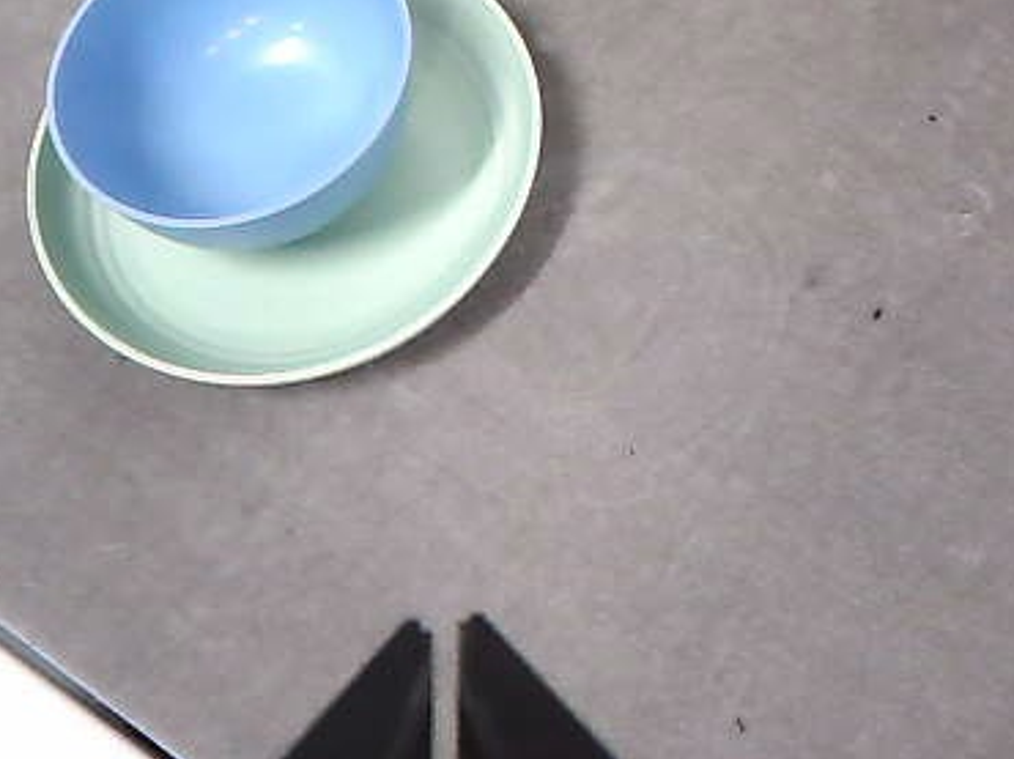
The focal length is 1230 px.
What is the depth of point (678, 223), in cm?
45.3
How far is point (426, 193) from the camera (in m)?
0.471
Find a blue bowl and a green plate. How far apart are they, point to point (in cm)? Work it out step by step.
Blue bowl: at (226, 94), depth: about 49.4 cm
Green plate: at (322, 305), depth: about 46.1 cm
Gap in the image plane: about 9.5 cm
Depth gap = 49.4 - 46.1 = 3.3 cm
Straight-line distance = sqrt(gap in the image plane^2 + depth gap^2) = sqrt(9.5^2 + 3.3^2) = 10.1 cm
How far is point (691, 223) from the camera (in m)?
0.452
